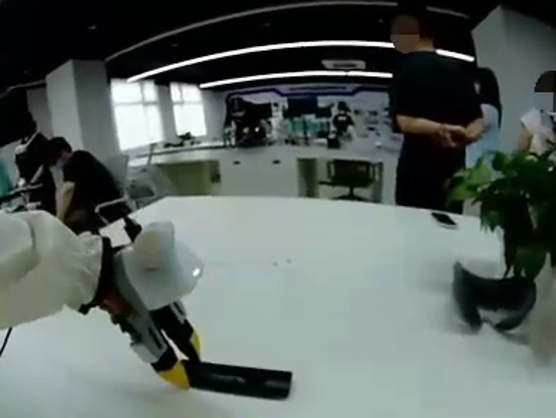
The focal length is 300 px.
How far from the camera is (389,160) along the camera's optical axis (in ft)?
8.517

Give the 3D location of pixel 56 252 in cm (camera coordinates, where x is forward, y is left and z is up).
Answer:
(22.8, 20.5, -3.3)

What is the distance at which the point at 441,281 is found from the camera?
56.2 cm

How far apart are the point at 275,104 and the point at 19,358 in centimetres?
502.2

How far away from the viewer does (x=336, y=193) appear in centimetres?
362.5

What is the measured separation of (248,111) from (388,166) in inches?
76.15

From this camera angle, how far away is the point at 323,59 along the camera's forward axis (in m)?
4.848

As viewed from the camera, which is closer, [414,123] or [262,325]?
[262,325]

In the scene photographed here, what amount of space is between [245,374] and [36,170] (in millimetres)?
2501

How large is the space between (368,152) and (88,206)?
2506 mm

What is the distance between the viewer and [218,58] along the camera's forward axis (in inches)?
185.54

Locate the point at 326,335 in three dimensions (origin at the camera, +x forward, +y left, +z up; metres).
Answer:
(0.420, -0.077, -0.182)

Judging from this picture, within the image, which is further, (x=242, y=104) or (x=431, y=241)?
(x=242, y=104)

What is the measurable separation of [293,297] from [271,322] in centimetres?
7.9

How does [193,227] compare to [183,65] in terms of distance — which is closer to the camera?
[193,227]

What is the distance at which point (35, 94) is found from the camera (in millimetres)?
3146

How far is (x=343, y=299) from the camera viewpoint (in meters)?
0.512

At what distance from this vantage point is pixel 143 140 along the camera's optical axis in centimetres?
436.5

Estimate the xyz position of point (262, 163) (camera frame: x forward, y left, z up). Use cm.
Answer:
(281.1, 13.0, 42.2)

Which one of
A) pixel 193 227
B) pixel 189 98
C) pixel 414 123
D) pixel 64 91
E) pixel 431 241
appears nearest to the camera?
pixel 431 241

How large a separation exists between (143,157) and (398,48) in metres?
2.817

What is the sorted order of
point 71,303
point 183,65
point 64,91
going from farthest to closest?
point 183,65 > point 64,91 > point 71,303

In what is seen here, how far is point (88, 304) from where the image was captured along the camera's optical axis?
0.254 meters
